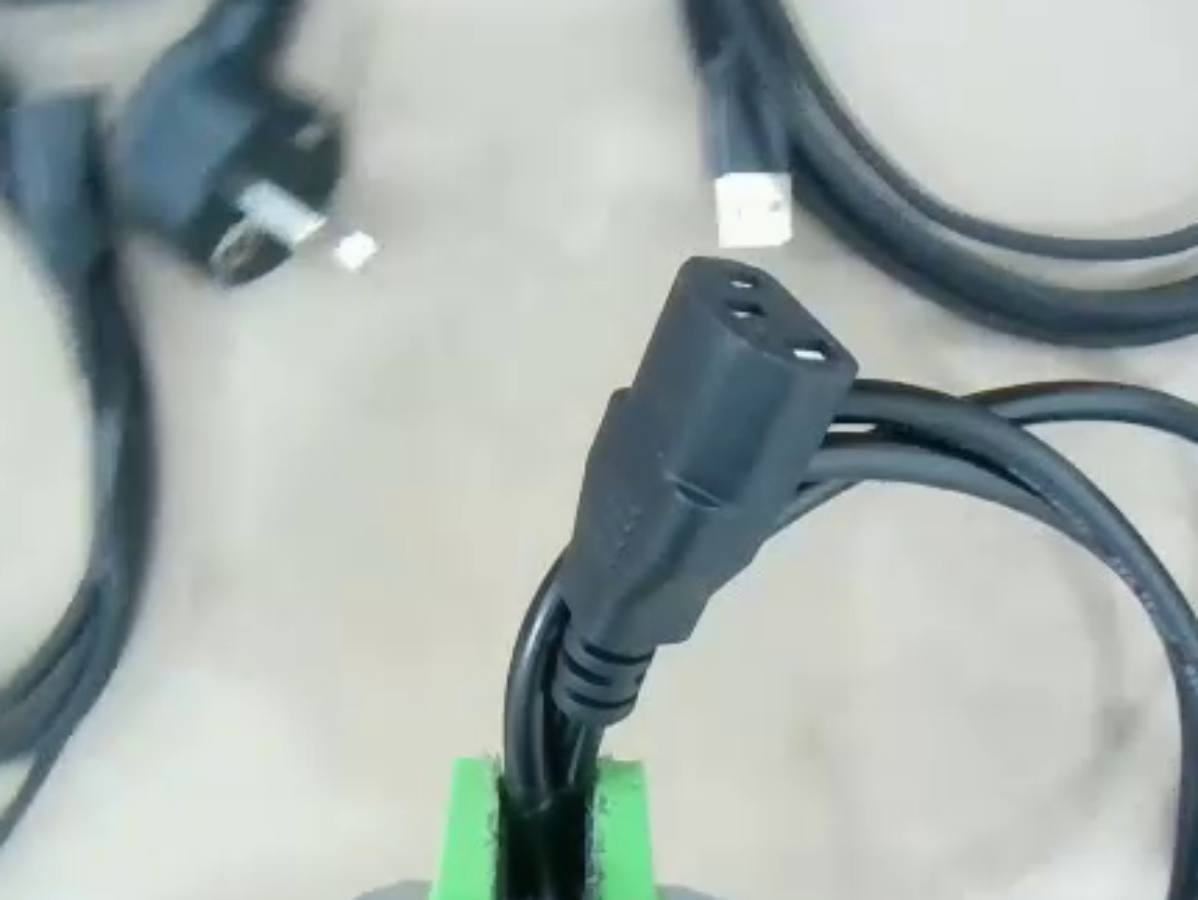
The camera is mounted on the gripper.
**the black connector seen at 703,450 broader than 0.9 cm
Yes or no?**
yes

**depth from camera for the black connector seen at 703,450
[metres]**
0.098 m

